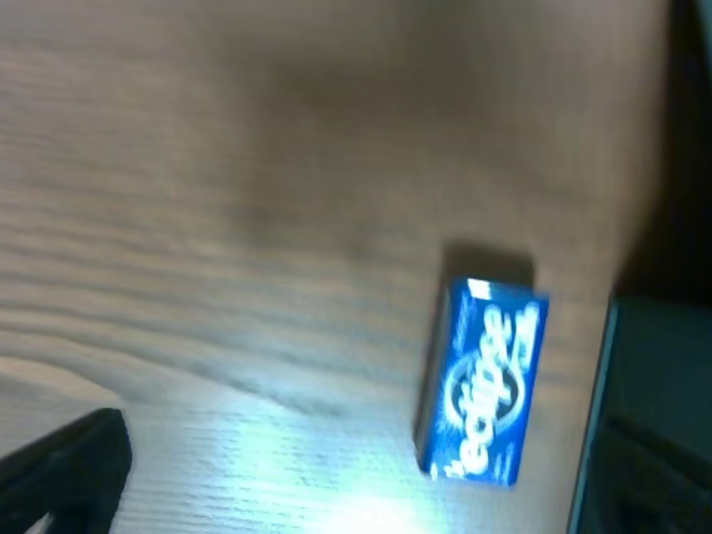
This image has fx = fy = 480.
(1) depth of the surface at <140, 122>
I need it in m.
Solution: about 0.197 m
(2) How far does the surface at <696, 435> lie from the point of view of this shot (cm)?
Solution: about 15.3 cm
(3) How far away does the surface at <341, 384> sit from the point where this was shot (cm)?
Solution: about 20.4 cm
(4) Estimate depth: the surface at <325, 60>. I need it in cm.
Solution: about 19.7 cm
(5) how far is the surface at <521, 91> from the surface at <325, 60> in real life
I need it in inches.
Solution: about 3.2 in
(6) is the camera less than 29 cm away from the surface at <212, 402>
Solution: yes
